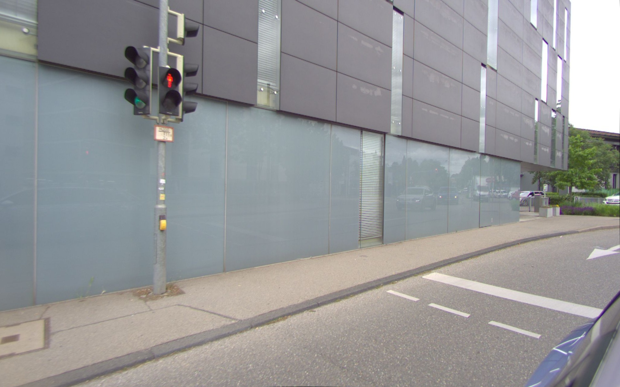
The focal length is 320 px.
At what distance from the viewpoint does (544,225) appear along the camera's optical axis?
1233 centimetres

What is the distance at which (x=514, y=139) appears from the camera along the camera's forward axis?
13.9 m

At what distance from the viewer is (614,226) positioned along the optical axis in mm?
12543

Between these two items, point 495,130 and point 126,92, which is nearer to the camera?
point 126,92

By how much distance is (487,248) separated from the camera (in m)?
7.68

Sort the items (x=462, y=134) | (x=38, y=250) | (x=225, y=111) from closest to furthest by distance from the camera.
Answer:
(x=38, y=250), (x=225, y=111), (x=462, y=134)

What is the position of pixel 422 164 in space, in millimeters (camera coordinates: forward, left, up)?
(9513, -3474, 728)

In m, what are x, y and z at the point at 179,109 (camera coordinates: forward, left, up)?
(4.49, 1.77, 1.08)

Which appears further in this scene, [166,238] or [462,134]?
[462,134]

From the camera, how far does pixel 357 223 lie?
7.71 m

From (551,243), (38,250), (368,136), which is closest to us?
(38,250)

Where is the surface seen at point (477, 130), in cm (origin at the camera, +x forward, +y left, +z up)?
(1151, -616, 205)

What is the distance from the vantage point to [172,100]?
428 centimetres

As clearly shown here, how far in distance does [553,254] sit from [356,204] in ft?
14.8

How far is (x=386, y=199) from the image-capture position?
845 centimetres

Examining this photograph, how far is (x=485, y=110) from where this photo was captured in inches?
477

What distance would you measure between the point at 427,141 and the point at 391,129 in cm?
195

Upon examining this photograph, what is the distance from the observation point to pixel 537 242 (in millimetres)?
8818

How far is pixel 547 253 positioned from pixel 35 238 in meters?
9.51

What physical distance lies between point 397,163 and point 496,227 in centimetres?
588

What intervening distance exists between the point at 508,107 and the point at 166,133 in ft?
46.2

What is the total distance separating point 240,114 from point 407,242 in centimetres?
545

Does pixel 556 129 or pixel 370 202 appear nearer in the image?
pixel 370 202
